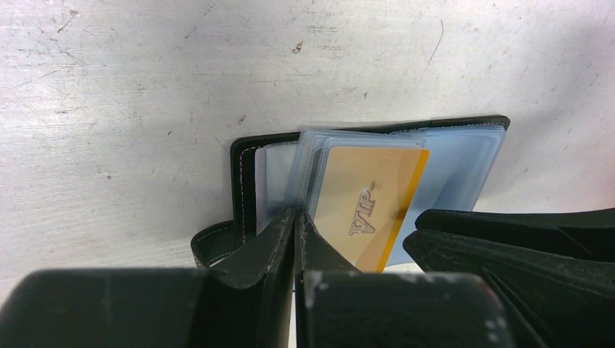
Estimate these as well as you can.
The forward offset of the thin yellow card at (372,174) from the gripper's fingertips along the approach axis is 17 mm.
I need to move sideways to line up with the thin yellow card, and the move is 37 mm to the right.
